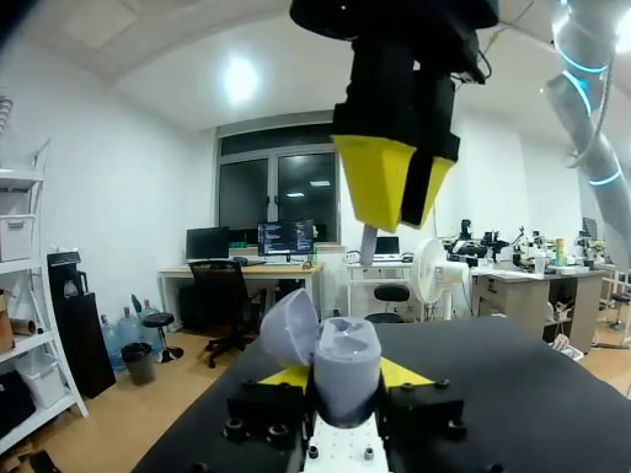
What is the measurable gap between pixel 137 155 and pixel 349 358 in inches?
111.48

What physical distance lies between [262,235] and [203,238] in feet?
2.358

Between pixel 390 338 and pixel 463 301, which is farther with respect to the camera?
pixel 463 301

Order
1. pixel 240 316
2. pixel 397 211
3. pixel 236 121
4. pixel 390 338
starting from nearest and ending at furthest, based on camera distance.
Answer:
pixel 397 211
pixel 390 338
pixel 240 316
pixel 236 121

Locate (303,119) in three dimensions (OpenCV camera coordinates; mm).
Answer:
(-178, -1434, 2952)

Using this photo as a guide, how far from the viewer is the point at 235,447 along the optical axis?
0.171 ft

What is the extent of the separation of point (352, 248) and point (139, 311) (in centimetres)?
221.7

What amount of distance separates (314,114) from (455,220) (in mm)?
2070

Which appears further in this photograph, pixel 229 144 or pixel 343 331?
pixel 229 144

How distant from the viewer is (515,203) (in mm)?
2225

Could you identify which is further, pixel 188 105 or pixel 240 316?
pixel 188 105

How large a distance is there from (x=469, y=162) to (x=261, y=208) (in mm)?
2490

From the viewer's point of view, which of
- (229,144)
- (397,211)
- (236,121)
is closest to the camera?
(397,211)

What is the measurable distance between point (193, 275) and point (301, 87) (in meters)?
2.030

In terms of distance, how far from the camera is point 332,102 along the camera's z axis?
264.4 cm

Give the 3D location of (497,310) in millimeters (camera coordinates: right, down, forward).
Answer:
(1124, 439, 1269)

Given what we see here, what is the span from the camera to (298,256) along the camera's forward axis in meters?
2.513

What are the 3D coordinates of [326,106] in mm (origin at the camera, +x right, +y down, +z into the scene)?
(92, -1513, 2730)

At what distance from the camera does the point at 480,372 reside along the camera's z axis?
0.327m

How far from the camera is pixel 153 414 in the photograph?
41.66 inches

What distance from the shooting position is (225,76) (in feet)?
6.504

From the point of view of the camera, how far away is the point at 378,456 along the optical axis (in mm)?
192

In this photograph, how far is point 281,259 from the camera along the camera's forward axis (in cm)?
253.6
